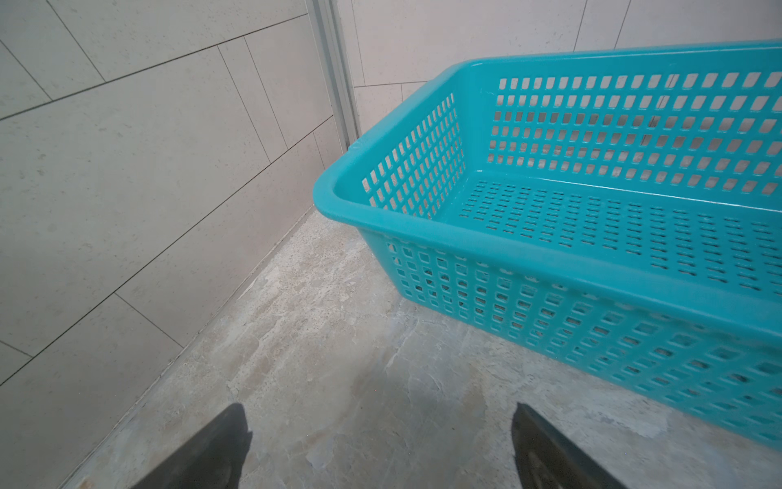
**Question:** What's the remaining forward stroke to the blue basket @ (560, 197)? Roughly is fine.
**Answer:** 0.21 m

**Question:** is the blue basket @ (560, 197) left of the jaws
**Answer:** no

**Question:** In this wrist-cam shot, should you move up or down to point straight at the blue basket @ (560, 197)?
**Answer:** up

